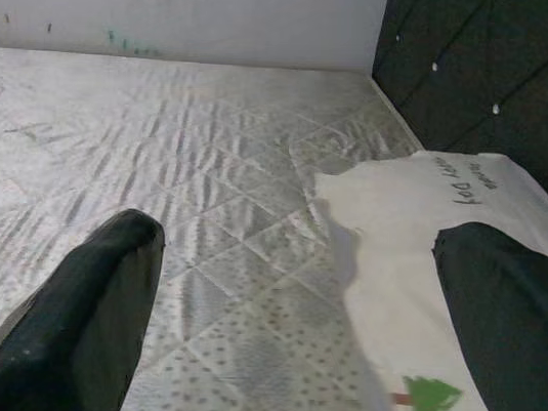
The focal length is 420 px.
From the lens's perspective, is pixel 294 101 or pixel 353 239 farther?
pixel 294 101

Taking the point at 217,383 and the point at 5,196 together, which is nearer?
the point at 217,383

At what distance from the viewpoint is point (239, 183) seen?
0.811 m

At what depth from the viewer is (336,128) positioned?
105.0cm

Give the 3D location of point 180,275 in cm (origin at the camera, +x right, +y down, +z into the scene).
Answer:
(-13.6, 10.2, 60.3)

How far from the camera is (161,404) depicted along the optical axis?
0.447 metres

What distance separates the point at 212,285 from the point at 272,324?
0.347 ft

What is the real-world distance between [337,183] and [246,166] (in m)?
0.241

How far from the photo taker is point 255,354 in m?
0.513

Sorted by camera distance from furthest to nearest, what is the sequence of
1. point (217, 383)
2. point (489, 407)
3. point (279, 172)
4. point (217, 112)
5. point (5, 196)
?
point (217, 112) → point (279, 172) → point (5, 196) → point (217, 383) → point (489, 407)

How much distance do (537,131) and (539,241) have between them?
268 millimetres

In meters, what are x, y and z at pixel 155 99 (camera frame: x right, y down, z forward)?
(-0.311, -0.276, 1.090)

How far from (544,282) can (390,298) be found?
0.394 meters

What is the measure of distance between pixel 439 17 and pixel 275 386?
0.877 meters

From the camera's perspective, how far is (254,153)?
91.3 centimetres

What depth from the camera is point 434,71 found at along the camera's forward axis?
97.5cm

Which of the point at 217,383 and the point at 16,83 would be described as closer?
the point at 217,383

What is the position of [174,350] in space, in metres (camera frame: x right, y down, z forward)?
(-0.122, 0.177, 0.504)

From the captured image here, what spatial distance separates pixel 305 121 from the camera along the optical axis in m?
1.067

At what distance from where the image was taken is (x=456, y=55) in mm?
884

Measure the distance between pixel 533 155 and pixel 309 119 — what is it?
0.543 meters

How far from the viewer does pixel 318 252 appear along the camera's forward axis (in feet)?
2.221

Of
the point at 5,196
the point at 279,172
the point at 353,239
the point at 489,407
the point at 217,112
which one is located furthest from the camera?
the point at 217,112
